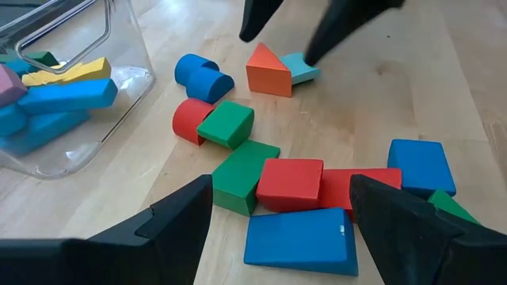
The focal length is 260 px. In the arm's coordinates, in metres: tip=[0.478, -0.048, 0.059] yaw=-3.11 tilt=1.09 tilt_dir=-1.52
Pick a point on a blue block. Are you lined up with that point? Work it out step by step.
Blue block: pixel (302, 241)
Spot straight below the gripper: (278, 235)
Error right in the picture ≈ 0.012 m
Error up in the picture ≈ -0.004 m
Picture right, in the arm's axes = (cos(yaw), sin(yaw)) = (cos(-3.11), sin(-3.11)) = (-1.000, -0.032)
Picture up, in the arm's axes = (-sin(yaw), cos(yaw)) = (0.032, -1.000)
Move = error right × picture right + error up × picture up = 0.012 × (-1.000, -0.032) + (-0.004) × (0.032, -1.000) = (-0.012, 0.004) m
Target = tip + move = (0.478, -0.048) + (-0.012, 0.004) = (0.466, -0.044) m
Length of the move = √((-0.012)² + 0.004²) = 0.013 m
Lined up (within 0.02 m)? 0.013 < 0.02, so yes
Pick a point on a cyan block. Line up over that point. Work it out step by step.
Cyan block: pixel (81, 95)
Spot straight below the gripper: (278, 235)
Error right in the picture ≈ -0.159 m
Error up in the picture ≈ 0.118 m
Picture right, in the arm's axes = (cos(yaw), sin(yaw)) = (cos(-3.11), sin(-3.11)) = (-1.000, -0.032)
Picture up, in the arm's axes = (-sin(yaw), cos(yaw)) = (0.032, -1.000)
Move = error right × picture right + error up × picture up = -0.159 × (-1.000, -0.032) + 0.118 × (0.032, -1.000) = (0.163, -0.113) m
Target = tip + move = (0.478, -0.048) + (0.163, -0.113) = (0.641, -0.161) m
Length of the move = √(0.163² + (-0.113)²) = 0.198 m
Lined up before the move (within 0.02 m)? 0.198 ≥ 0.02, so no
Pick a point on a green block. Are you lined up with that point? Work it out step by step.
Green block: pixel (236, 175)
Spot straight below the gripper: (278, 235)
Error right in the picture ≈ -0.025 m
Error up in the picture ≈ 0.038 m
Picture right, in the arm's axes = (cos(yaw), sin(yaw)) = (cos(-3.11), sin(-3.11)) = (-1.000, -0.032)
Picture up, in the arm's axes = (-sin(yaw), cos(yaw)) = (0.032, -1.000)
Move = error right × picture right + error up × picture up = -0.025 × (-1.000, -0.032) + 0.038 × (0.032, -1.000) = (0.026, -0.037) m
Target = tip + move = (0.478, -0.048) + (0.026, -0.037) = (0.504, -0.085) m
Length of the move = √(0.026² + (-0.037)²) = 0.045 m
Lined up (within 0.02 m)? 0.045 ≥ 0.02, so no
